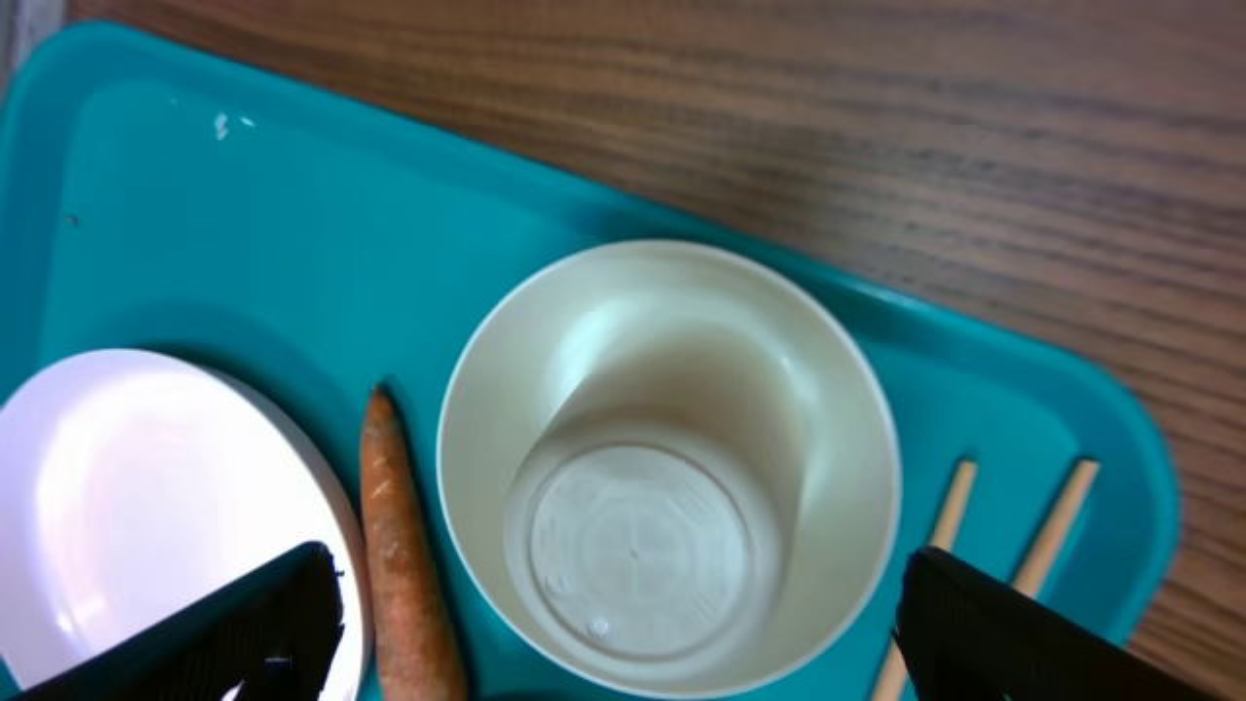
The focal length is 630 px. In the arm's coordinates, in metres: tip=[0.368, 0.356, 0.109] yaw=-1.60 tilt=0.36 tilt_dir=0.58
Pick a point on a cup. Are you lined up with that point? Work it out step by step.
Cup: at (668, 456)
Spot straight below the gripper: (644, 518)
Gap right in the image: about 0.005 m
Gap up in the image: about 0.012 m
Image right, in the arm's axes = (cos(yaw), sin(yaw)) = (cos(-1.60), sin(-1.60)) = (-0.029, -1.000)
Image up, in the arm's axes = (-sin(yaw), cos(yaw)) = (1.000, -0.029)
Move = gap right * image right + gap up * image up = 0.005 * (-0.029, -1.000) + 0.012 * (1.000, -0.029) = (0.012, -0.005) m
Target = tip + move = (0.368, 0.356) + (0.012, -0.005) = (0.380, 0.351) m
Distance to move = sqrt(0.012^2 + (-0.005)^2) = 0.013 m
Lined up (within 0.02 m)? 0.013 < 0.02, so yes
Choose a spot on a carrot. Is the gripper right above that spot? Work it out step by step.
Carrot: at (417, 651)
Spot straight below the gripper: (644, 518)
Gap right in the image: about -0.087 m
Gap up in the image: about -0.082 m
Image right, in the arm's axes = (cos(yaw), sin(yaw)) = (cos(-1.60), sin(-1.60)) = (-0.029, -1.000)
Image up, in the arm's axes = (-sin(yaw), cos(yaw)) = (1.000, -0.029)
Move = gap right * image right + gap up * image up = -0.087 * (-0.029, -1.000) + (-0.082) * (1.000, -0.029) = (-0.079, 0.089) m
Target = tip + move = (0.368, 0.356) + (-0.079, 0.089) = (0.289, 0.445) m
Distance to move = sqrt((-0.079)^2 + 0.089^2) = 0.119 m
Lined up (within 0.02 m)? 0.119 >= 0.02, so no
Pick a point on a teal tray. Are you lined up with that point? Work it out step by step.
Teal tray: at (257, 230)
Spot straight below the gripper: (644, 518)
Gap right in the image: about -0.162 m
Gap up in the image: about 0.058 m
Image right, in the arm's axes = (cos(yaw), sin(yaw)) = (cos(-1.60), sin(-1.60)) = (-0.029, -1.000)
Image up, in the arm's axes = (-sin(yaw), cos(yaw)) = (1.000, -0.029)
Move = gap right * image right + gap up * image up = -0.162 * (-0.029, -1.000) + 0.058 * (1.000, -0.029) = (0.063, 0.160) m
Target = tip + move = (0.368, 0.356) + (0.063, 0.160) = (0.431, 0.516) m
Distance to move = sqrt(0.063^2 + 0.160^2) = 0.172 m
Lined up (within 0.02 m)? 0.172 >= 0.02, so no
